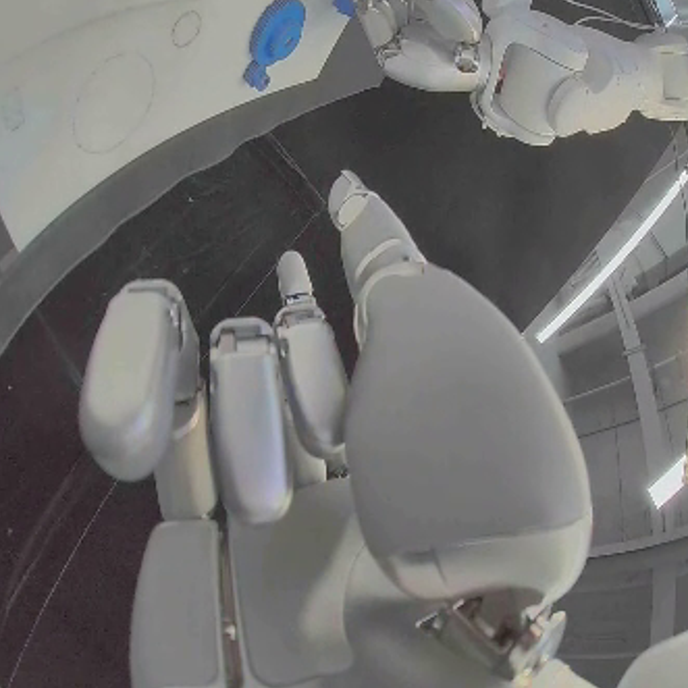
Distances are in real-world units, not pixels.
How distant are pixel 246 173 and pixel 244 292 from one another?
27.9 cm

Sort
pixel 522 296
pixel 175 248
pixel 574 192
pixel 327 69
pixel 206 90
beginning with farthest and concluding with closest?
pixel 522 296 → pixel 574 192 → pixel 175 248 → pixel 327 69 → pixel 206 90

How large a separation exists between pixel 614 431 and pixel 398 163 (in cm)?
269.4

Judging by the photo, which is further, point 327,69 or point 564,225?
point 564,225

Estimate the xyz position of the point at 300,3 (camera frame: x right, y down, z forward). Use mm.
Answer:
(-48, -243, 174)

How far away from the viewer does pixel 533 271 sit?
1001 mm

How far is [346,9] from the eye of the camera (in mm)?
216

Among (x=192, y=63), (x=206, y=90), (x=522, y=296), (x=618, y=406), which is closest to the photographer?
(x=192, y=63)

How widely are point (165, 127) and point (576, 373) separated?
296.7cm

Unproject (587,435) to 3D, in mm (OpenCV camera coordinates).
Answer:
(2257, 764, 1962)

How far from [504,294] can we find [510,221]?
0.898ft

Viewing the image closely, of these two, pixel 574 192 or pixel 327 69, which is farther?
pixel 574 192

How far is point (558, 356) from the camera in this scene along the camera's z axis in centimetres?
214.5

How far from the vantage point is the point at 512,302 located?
1096mm

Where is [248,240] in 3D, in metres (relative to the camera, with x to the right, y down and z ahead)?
(-0.279, -0.234, 0.757)

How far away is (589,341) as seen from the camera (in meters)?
1.97

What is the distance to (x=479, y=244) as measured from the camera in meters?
0.98

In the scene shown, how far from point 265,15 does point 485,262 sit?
107.0 cm

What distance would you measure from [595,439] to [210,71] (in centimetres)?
312.1

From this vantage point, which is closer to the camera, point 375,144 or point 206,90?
point 206,90

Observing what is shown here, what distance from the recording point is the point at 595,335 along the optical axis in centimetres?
193.0

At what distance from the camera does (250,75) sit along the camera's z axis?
0.693ft

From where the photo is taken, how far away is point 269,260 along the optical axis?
0.79 meters
